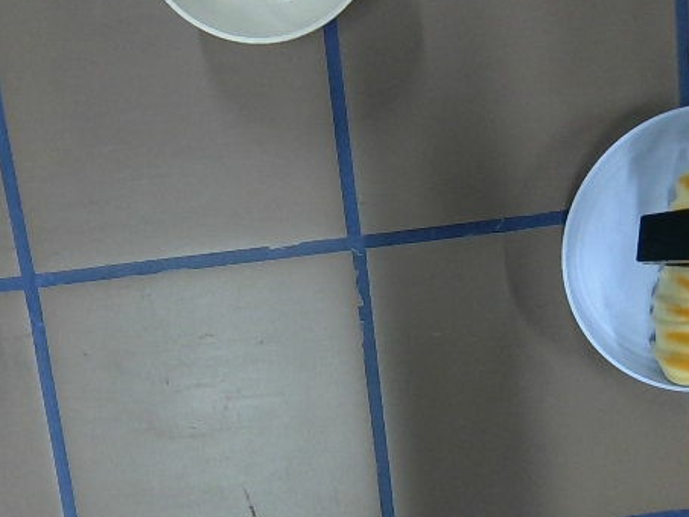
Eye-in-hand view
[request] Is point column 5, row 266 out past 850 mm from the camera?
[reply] no
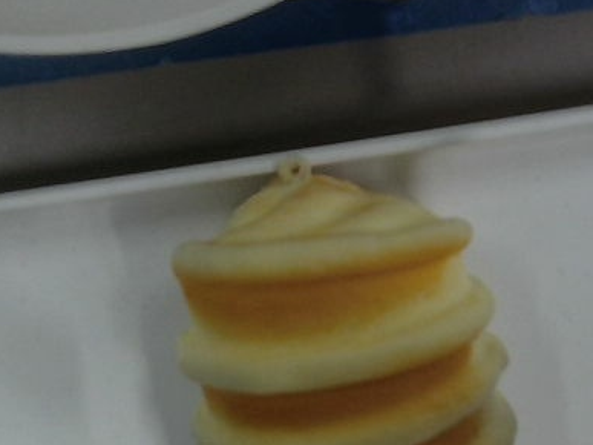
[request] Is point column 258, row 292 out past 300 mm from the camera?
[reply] no
